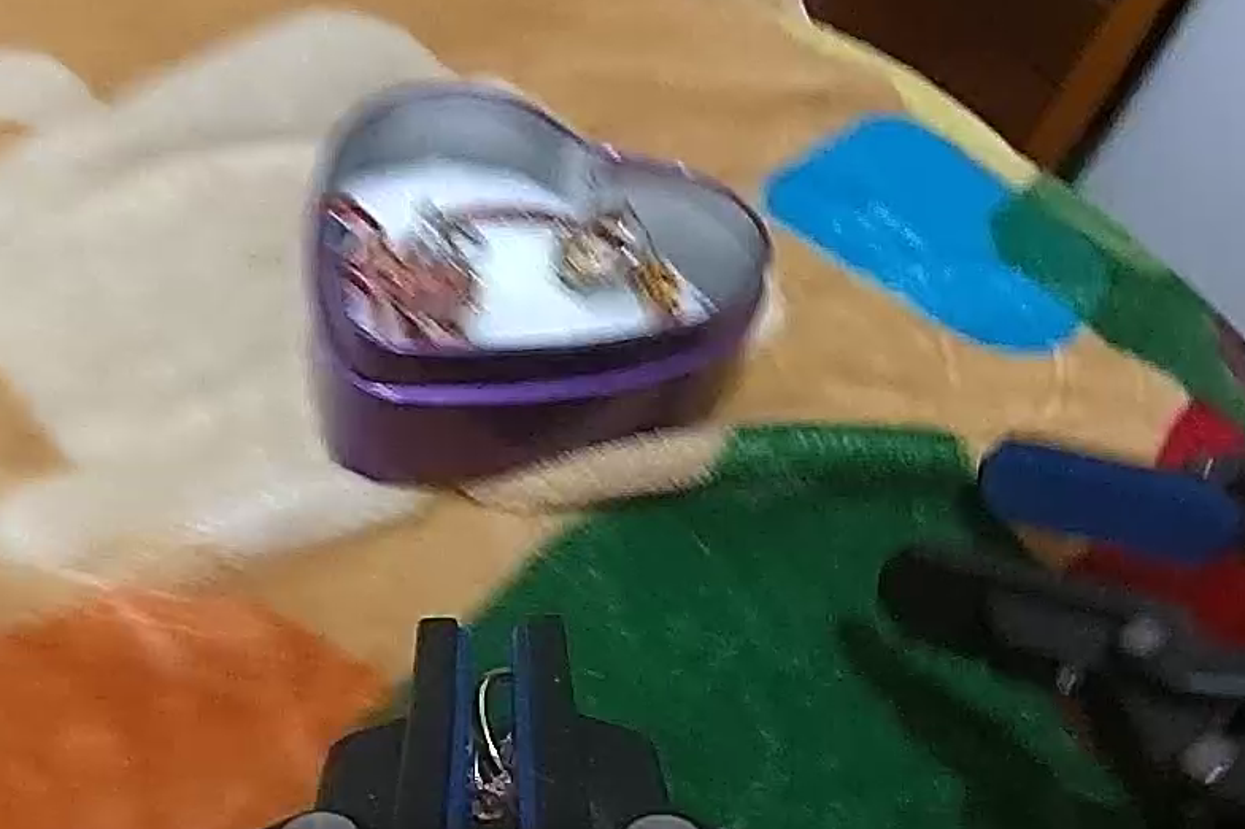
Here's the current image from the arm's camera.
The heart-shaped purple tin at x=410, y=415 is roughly 92 mm across.
